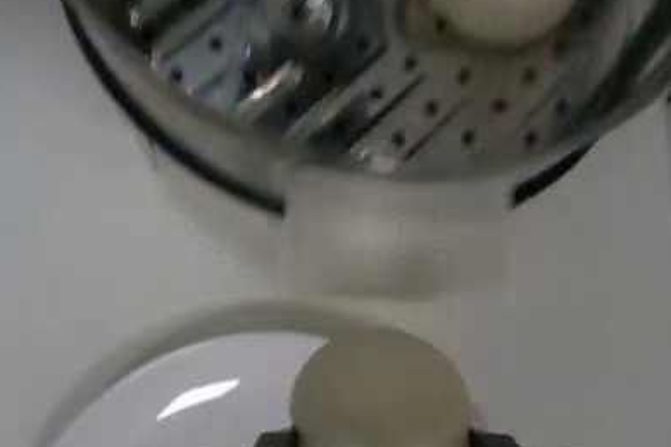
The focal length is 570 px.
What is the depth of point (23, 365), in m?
0.362
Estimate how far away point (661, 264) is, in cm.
43.8
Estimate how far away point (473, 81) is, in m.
0.275
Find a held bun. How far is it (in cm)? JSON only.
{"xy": [380, 399], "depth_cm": 21.5}
